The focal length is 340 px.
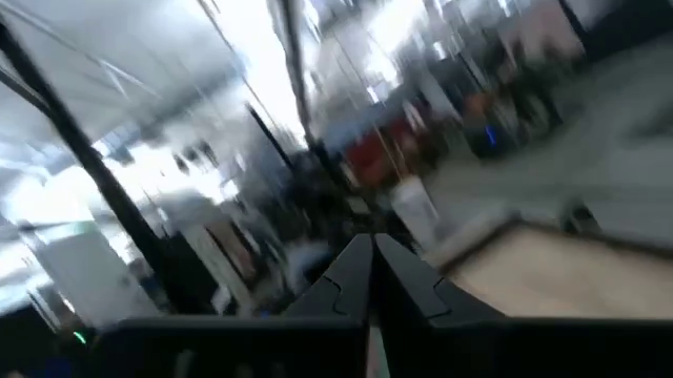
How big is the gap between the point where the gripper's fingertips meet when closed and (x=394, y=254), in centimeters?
2.1

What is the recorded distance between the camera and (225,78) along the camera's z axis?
13.421ft

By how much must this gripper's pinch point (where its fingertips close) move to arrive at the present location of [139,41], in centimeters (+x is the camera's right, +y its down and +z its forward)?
(-201.9, -153.2, 325.7)

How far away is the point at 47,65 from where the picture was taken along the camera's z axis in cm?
305.1

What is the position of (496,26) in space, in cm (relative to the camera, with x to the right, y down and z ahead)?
(180.0, -194.1, 394.4)

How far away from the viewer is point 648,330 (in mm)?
36

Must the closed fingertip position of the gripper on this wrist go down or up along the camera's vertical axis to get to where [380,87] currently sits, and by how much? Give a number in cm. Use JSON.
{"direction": "up", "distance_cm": 131.7}

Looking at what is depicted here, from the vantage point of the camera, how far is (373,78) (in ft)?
13.668

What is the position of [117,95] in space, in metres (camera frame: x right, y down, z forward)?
(-2.387, -1.051, 3.608)

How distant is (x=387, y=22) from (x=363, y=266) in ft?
14.911

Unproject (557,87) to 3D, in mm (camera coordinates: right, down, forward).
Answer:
(2528, -1244, 3975)

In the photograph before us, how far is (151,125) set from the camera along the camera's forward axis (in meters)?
4.032

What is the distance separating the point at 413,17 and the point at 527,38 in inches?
51.76

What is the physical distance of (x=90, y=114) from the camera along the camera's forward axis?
141.00 inches

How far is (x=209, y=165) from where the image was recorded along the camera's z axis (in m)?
4.041

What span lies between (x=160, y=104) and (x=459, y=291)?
457.4 cm

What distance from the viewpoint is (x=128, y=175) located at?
3910mm

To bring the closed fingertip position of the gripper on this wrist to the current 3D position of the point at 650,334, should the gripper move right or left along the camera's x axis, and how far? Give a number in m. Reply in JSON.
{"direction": "right", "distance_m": 0.021}

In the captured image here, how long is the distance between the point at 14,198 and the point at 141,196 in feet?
3.747

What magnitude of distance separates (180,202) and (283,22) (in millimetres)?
2339

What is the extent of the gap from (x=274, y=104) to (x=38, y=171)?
259.5 cm

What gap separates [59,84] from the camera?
3.213m
